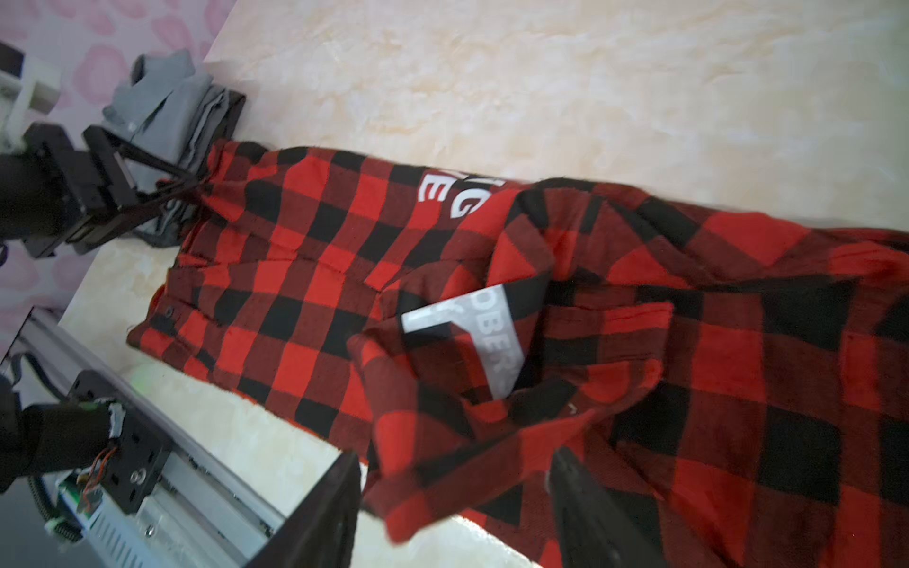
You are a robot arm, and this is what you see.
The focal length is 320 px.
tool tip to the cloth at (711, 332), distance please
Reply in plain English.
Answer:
Roughly 7.5 inches.
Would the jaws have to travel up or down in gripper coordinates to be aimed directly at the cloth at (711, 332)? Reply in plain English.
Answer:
Move down.
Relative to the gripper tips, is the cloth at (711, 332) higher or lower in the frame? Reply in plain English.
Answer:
The cloth at (711, 332) is higher in the frame.
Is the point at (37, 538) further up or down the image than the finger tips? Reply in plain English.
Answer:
The point at (37, 538) is further down in the image.
